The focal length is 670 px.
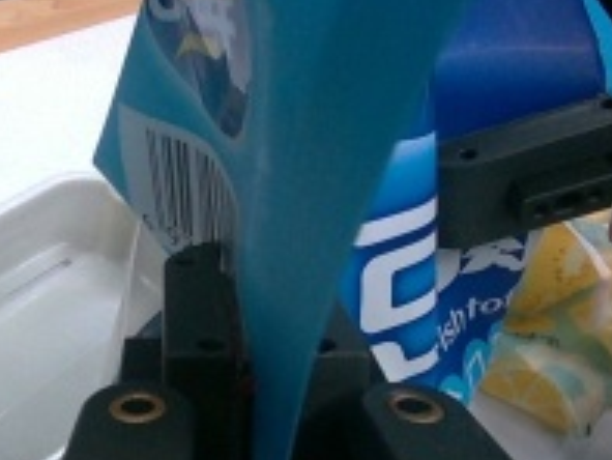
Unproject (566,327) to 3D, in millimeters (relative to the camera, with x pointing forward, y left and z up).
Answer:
(321, -112, -44)

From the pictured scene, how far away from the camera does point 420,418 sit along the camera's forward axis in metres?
0.075

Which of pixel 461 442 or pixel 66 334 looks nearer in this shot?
pixel 461 442

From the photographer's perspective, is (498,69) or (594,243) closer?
(498,69)

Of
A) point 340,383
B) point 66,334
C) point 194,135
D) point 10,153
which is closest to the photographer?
point 340,383

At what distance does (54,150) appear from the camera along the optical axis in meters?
0.339

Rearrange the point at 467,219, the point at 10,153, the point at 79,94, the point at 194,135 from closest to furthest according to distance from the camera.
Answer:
the point at 194,135 → the point at 467,219 → the point at 10,153 → the point at 79,94

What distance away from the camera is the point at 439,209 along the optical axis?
0.468 ft

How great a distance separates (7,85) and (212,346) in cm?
34.1

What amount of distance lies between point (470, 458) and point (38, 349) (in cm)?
21.7

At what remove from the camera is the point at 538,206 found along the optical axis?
0.463 feet

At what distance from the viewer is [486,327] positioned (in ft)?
0.553

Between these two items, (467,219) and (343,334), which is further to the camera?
(467,219)

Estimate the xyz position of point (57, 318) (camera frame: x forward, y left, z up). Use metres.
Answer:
(0.261, 0.101, -0.036)

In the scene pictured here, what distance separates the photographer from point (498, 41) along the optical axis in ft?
0.427

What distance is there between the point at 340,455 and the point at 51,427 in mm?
181

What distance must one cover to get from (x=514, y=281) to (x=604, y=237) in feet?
0.496

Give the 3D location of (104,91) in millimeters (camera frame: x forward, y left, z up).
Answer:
(390, 119, 82)

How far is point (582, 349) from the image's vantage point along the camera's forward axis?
31.9 centimetres

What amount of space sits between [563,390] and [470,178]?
19.0 cm

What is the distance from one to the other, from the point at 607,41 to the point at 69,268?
217 mm

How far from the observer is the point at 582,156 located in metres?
0.139

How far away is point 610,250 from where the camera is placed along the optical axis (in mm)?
294
